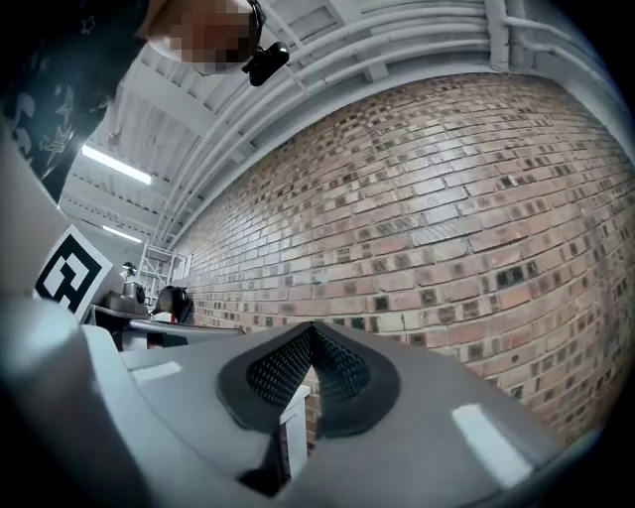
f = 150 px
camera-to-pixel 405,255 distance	41.1 cm
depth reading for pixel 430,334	31.0 cm
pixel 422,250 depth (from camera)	38.7 cm
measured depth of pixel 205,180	154.9 cm
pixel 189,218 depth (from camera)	244.0 cm
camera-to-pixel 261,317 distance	64.0 cm
